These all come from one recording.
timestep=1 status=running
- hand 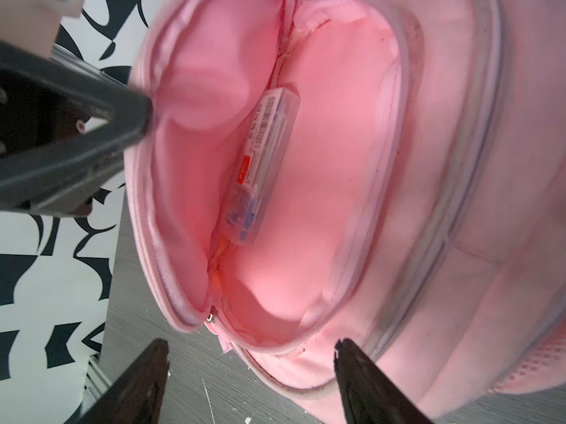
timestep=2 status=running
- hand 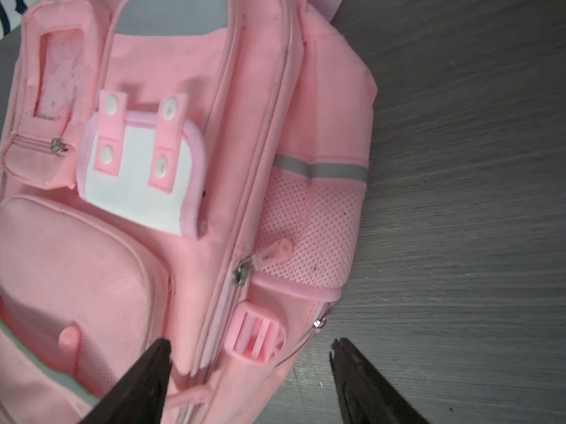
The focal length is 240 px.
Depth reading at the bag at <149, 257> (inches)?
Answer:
About 5.3 inches.
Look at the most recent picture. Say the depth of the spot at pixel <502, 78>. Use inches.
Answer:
7.0 inches or so.
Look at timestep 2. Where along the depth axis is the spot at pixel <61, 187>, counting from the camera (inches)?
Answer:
Estimated at 7.1 inches.
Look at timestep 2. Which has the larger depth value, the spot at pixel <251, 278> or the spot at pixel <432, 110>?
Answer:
the spot at pixel <432, 110>
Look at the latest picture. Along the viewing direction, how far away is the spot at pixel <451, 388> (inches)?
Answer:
7.3 inches.
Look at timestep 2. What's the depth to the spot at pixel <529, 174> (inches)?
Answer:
It's 6.8 inches away.
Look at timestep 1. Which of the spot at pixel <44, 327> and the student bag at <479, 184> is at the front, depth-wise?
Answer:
The student bag at <479, 184> is the nearer one.
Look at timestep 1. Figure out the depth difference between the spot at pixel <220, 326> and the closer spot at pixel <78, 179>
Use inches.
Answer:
Close to 2.1 inches.
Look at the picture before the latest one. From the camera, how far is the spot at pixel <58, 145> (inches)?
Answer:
The depth is 3.4 inches.
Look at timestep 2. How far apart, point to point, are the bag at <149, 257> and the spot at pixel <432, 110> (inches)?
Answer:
Close to 8.6 inches.
